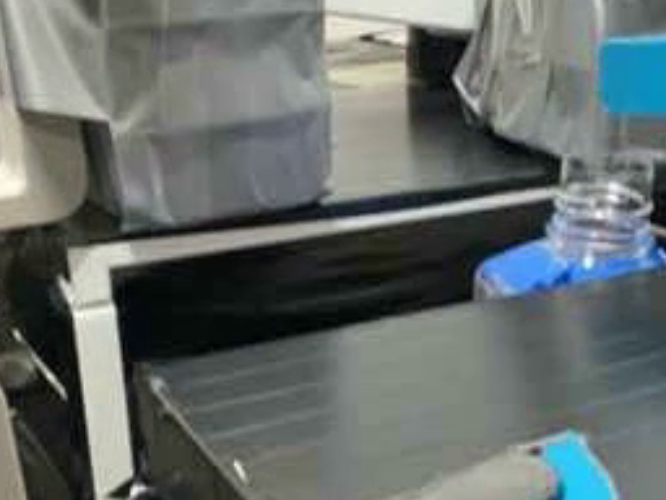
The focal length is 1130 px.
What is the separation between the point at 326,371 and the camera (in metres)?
0.293

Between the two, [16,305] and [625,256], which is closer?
[625,256]

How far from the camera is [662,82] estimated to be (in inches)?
15.36

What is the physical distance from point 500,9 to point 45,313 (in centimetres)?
24.7

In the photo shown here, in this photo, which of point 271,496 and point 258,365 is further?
point 258,365

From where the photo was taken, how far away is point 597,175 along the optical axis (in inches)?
15.53

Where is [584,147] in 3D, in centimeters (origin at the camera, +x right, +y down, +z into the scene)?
(10.5, -4.3, 47.4)

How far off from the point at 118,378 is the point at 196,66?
11.6cm

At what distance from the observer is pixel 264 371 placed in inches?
11.63

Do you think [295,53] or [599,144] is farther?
[599,144]

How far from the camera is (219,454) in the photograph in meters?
0.252

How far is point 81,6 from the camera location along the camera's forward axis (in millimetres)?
387

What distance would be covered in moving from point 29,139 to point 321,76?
103 millimetres

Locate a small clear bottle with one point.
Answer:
(604,214)

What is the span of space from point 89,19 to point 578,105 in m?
0.202

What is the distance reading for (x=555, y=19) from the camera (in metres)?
0.481

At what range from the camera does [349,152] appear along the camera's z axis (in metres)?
0.523

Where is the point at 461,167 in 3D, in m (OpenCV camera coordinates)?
(0.056, -0.036, 0.497)
